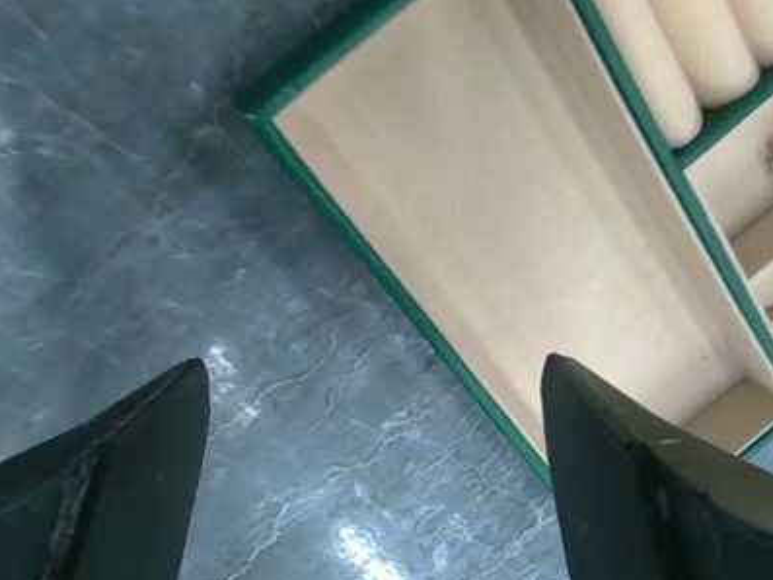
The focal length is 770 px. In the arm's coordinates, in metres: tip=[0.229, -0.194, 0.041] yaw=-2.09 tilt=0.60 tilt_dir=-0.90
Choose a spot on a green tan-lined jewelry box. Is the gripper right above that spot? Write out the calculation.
Green tan-lined jewelry box: at (546, 117)
Where the gripper would land: (335, 310)
Error right in the picture ≈ 0.050 m
Error up in the picture ≈ 0.045 m
Picture right, in the arm's axes = (cos(yaw), sin(yaw)) = (cos(-2.09), sin(-2.09)) = (-0.496, -0.868)
Picture up, in the arm's axes = (-sin(yaw), cos(yaw)) = (0.868, -0.496)
Move = error right * picture right + error up * picture up = 0.050 * (-0.496, -0.868) + 0.045 * (0.868, -0.496) = (0.014, -0.066) m
New position = tip + move = (0.229, -0.194) + (0.014, -0.066) = (0.243, -0.260) m
Distance to move = sqrt(0.014^2 + (-0.066)^2) = 0.067 m
Lined up (within 0.02 m)? 0.067 >= 0.02, so no
